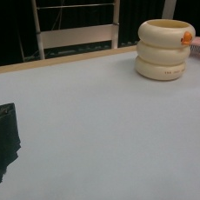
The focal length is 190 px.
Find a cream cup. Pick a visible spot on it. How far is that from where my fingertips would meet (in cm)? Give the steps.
Where the fingertips would meet: at (109, 117), depth ≈ 11.4 cm
Cream cup: at (163, 50), depth ≈ 34.0 cm
Forward = object depth − fingertip depth = 34.0 − 11.4 = 22.6 cm
Right of the fingertips ≈ 11.7 cm
Down from the fingertips ≈ -10.5 cm
Distance = √(forward² + right² + down²) = √(22.6² + 11.7² + (-10.5)²) = 27.5 cm
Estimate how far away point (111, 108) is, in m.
0.300
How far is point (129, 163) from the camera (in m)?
0.211
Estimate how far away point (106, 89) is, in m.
0.350
